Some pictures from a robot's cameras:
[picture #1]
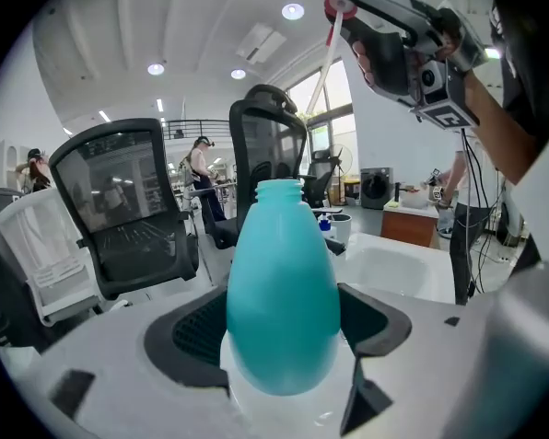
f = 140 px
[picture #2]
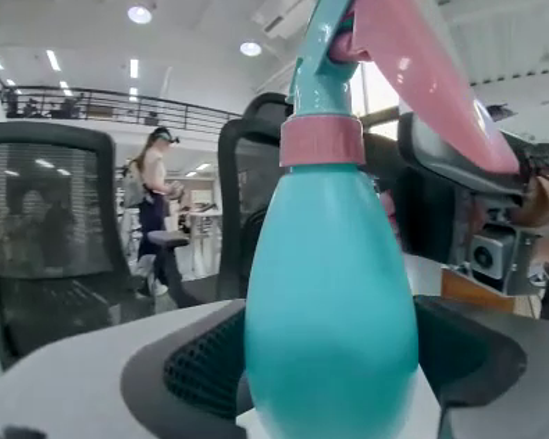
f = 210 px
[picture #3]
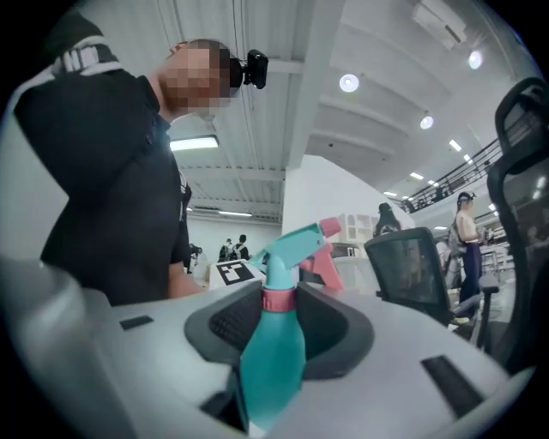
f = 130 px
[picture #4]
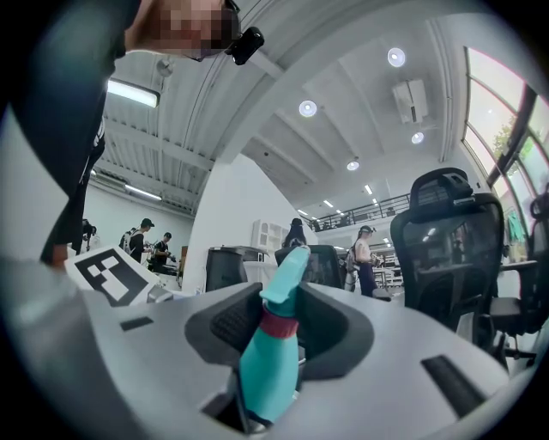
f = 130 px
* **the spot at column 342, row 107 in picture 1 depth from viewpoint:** 309 centimetres
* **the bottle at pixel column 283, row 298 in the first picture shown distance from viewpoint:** 6 centimetres
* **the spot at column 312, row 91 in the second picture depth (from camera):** 9 centimetres
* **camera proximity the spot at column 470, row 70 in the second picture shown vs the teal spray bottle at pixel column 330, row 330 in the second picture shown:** the teal spray bottle at pixel column 330, row 330 in the second picture shown
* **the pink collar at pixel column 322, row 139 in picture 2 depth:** 9 centimetres
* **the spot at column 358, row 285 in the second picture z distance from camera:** 8 centimetres
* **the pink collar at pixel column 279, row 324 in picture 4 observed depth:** 8 centimetres
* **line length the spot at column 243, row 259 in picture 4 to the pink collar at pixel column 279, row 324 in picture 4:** 133 centimetres
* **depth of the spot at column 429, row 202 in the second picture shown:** 12 centimetres
